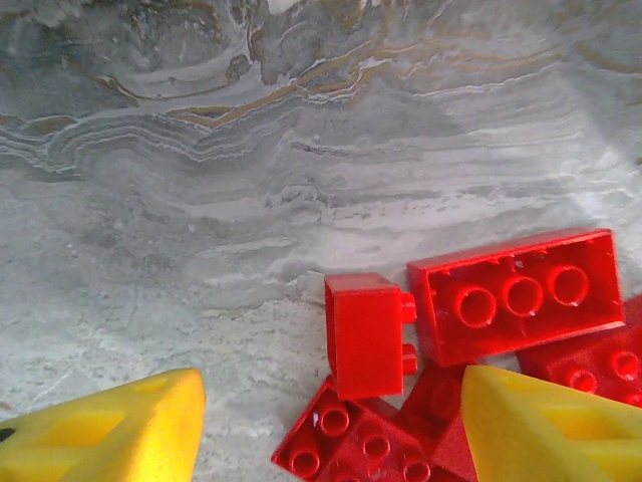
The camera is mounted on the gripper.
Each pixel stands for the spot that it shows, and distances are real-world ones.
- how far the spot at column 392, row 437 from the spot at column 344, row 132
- 0.103m
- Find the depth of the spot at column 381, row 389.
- 0.113m
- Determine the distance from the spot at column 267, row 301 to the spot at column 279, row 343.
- 0.016m
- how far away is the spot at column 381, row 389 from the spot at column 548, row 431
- 0.056m
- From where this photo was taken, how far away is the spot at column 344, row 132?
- 0.138m
